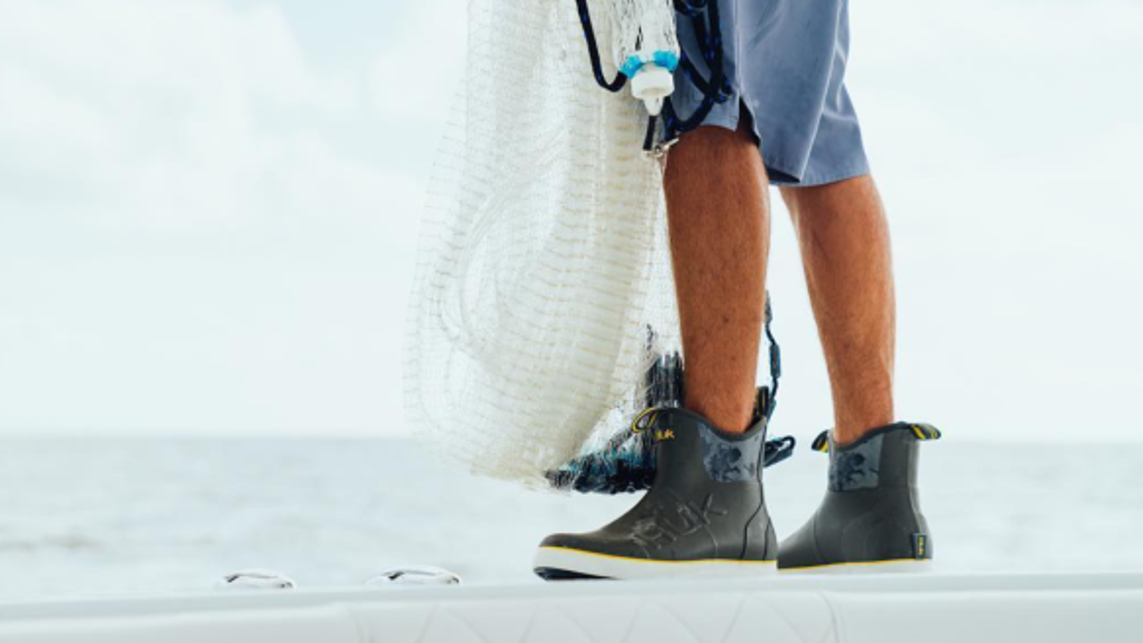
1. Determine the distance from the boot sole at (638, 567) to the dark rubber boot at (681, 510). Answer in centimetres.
9.9
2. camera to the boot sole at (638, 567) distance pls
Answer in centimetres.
206.8
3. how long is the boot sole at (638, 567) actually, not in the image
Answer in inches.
11.7
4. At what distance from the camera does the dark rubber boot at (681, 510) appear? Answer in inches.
83.5
